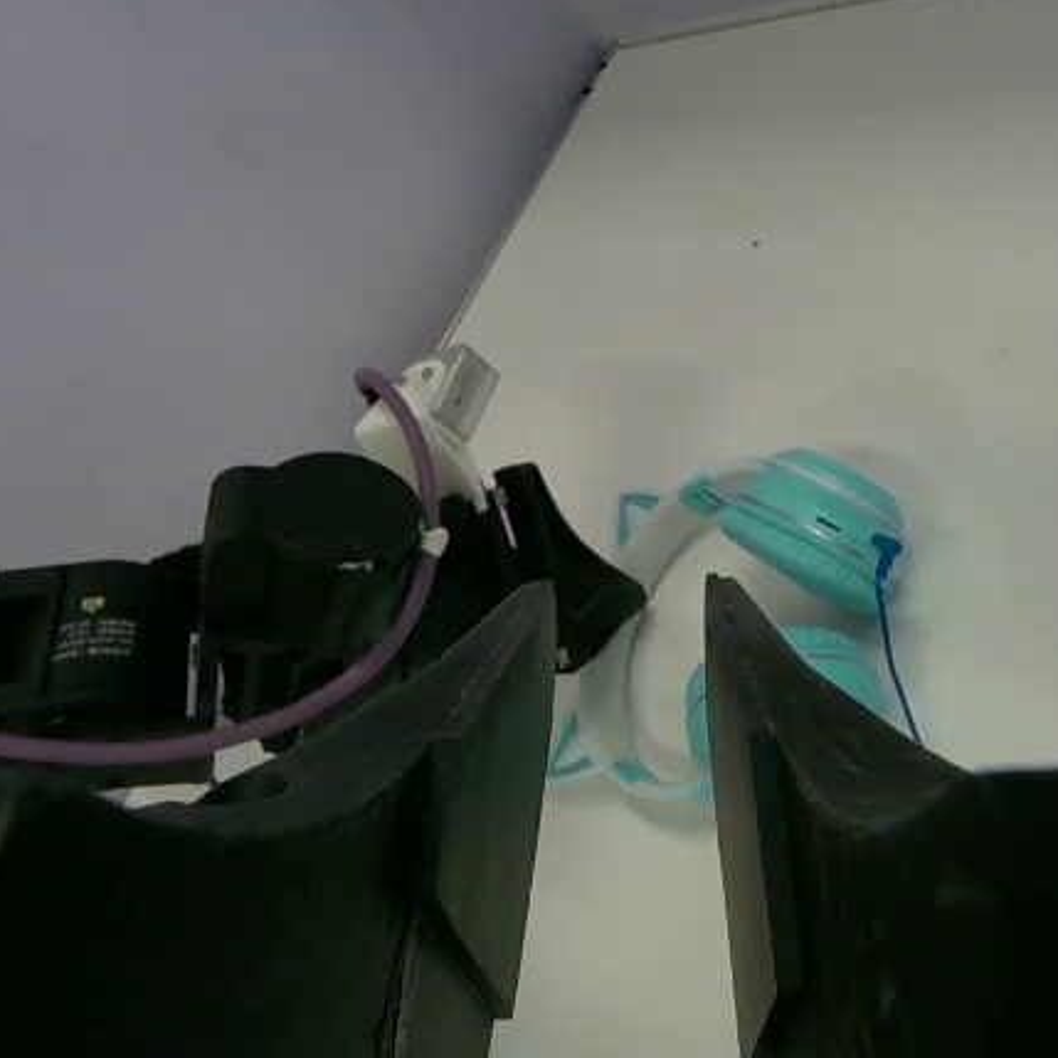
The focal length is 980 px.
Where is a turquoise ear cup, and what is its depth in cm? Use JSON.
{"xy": [810, 514], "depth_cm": 41.3}
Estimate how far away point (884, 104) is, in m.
0.625
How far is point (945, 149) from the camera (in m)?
0.573
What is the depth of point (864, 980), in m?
0.051
